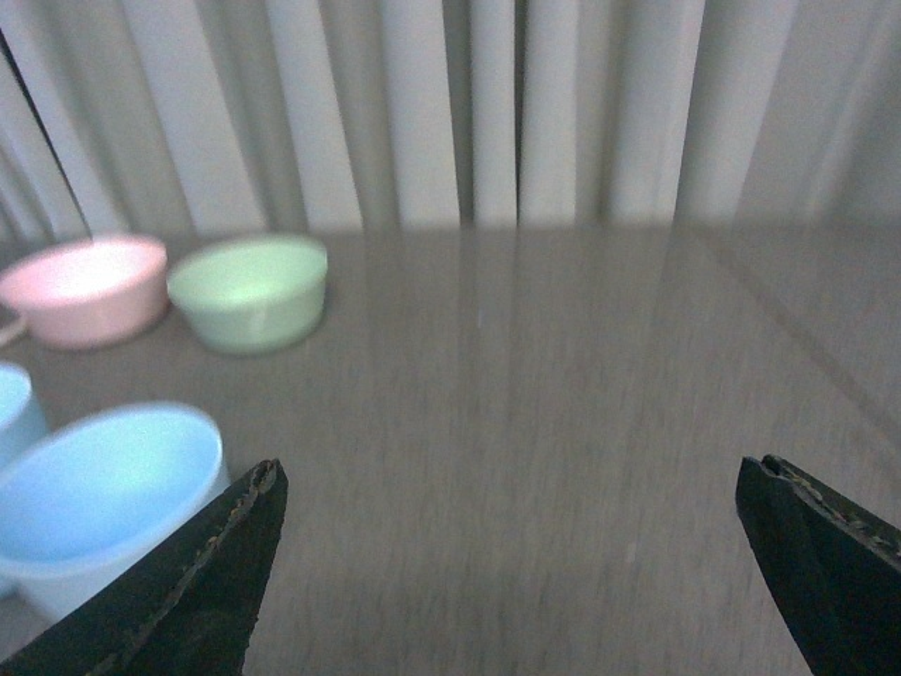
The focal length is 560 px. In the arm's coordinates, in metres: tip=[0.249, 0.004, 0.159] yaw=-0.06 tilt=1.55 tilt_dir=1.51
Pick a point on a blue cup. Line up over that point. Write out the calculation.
Blue cup: at (23, 426)
Where the gripper would land: below the picture
Gap right in the picture ≈ -0.198 m
Gap up in the picture ≈ 0.111 m
Picture right, in the arm's axes = (cos(yaw), sin(yaw)) = (cos(-0.06), sin(-0.06)) = (0.998, -0.060)
Picture up, in the arm's axes = (-sin(yaw), cos(yaw)) = (0.060, 0.998)
Move = gap right × picture right + gap up × picture up = -0.198 × (0.998, -0.060) + 0.111 × (0.060, 0.998) = (-0.191, 0.123) m
Target = tip + move = (0.249, 0.004) + (-0.191, 0.123) = (0.058, 0.127) m
Length of the move = √((-0.191)² + 0.123²) = 0.227 m
Lined up before moving (within 0.02 m)? 0.227 ≥ 0.02, so no
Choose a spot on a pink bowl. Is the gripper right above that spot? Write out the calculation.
Pink bowl: at (95, 310)
Where the gripper would land: below the picture
Gap right in the picture ≈ -0.277 m
Gap up in the picture ≈ 0.284 m
Picture right, in the arm's axes = (cos(yaw), sin(yaw)) = (cos(-0.06), sin(-0.06)) = (0.998, -0.060)
Picture up, in the arm's axes = (-sin(yaw), cos(yaw)) = (0.060, 0.998)
Move = gap right × picture right + gap up × picture up = -0.277 × (0.998, -0.060) + 0.284 × (0.060, 0.998) = (-0.259, 0.300) m
Target = tip + move = (0.249, 0.004) + (-0.259, 0.300) = (-0.010, 0.304) m
Length of the move = √((-0.259)² + 0.300²) = 0.396 m
Lined up (within 0.02 m)? 0.396 ≥ 0.02, so no
